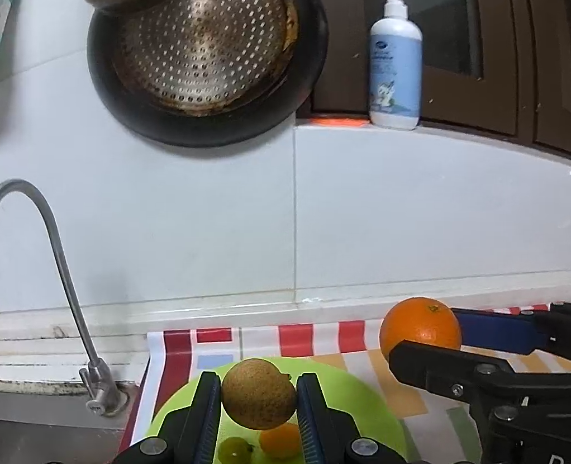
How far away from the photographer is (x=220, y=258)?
373 millimetres

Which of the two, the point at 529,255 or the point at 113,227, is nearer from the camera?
the point at 113,227

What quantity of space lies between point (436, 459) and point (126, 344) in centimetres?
36.4

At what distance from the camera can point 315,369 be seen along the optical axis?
1.060 feet

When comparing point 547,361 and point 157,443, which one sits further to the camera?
point 547,361

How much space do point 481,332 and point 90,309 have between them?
407 mm

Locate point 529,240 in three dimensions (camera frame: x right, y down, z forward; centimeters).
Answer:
(37.4, -0.6, 43.1)

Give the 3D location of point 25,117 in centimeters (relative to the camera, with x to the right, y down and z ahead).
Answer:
(-27.4, -14.1, 28.1)

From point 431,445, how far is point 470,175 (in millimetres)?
311

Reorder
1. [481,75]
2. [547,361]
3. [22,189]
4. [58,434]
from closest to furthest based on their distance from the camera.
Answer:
1. [22,189]
2. [58,434]
3. [547,361]
4. [481,75]

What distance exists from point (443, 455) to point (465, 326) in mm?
175

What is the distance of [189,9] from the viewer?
0.244m

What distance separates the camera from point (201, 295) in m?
0.384

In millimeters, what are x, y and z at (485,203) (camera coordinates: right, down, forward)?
(264, -48, 400)

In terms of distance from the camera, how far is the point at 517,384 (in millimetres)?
78

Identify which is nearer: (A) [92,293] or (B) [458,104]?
(A) [92,293]

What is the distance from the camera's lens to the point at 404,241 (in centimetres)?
40.0

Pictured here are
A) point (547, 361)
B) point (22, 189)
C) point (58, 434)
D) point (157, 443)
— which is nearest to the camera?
point (157, 443)

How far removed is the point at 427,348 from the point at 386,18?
0.361 m

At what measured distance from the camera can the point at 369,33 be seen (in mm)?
374

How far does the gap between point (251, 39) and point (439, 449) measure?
0.393 metres

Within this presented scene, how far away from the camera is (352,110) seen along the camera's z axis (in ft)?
1.335

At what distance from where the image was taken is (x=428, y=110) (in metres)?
0.420
